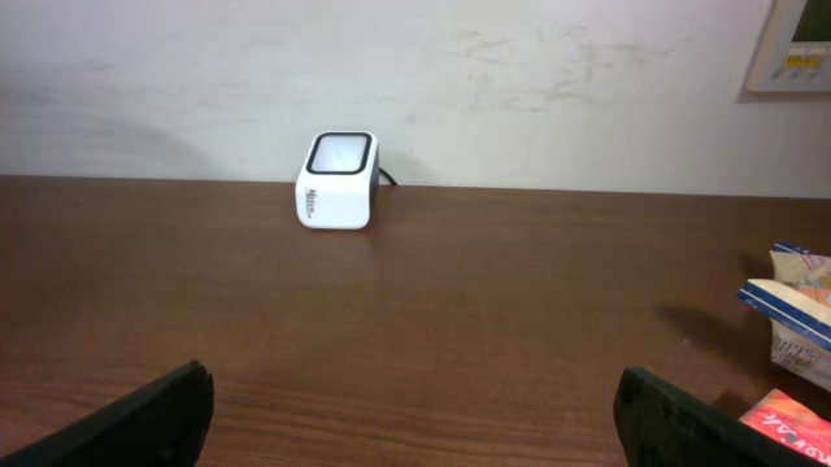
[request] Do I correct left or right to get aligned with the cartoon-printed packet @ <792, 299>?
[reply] right
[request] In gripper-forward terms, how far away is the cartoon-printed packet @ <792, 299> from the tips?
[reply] 6.3 inches
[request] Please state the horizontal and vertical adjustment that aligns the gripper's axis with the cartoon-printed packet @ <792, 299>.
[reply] right 9.8 inches and down 3.2 inches
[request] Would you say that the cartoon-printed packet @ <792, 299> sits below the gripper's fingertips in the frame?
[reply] no
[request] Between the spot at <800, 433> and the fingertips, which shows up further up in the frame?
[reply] the fingertips
